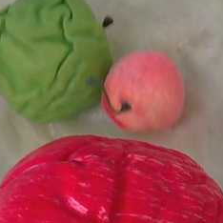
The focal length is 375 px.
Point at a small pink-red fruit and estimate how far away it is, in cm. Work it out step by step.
Location: (144, 91)
Endpoints: (103, 91), (184, 91)
Span in the image = 184 − 103 = 81 px
Real span ≈ 4.0 cm
Depth = focal length × real span ÷ span in the image = 375 × 4.0 ÷ 81 = 18.5 cm
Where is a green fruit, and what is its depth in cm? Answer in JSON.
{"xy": [46, 49], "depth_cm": 17.6}
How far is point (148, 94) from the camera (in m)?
0.175
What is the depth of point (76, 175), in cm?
8.0
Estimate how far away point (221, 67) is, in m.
0.198
